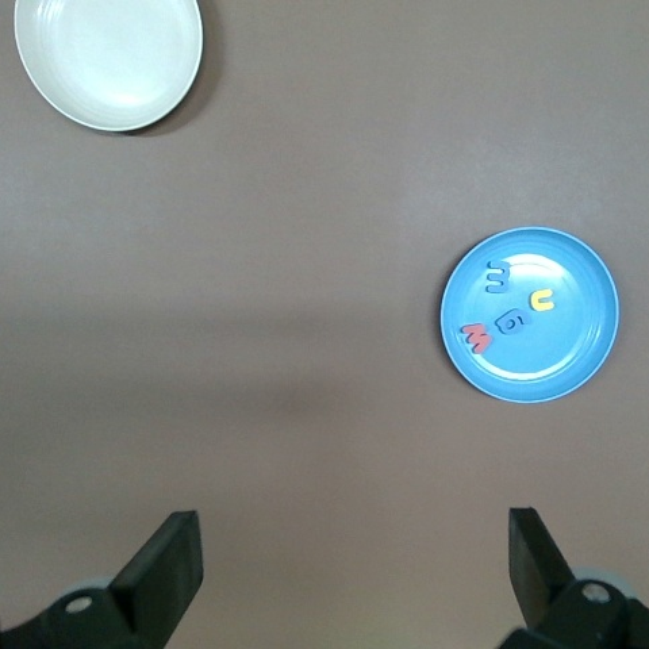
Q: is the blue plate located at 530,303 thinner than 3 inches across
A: No.
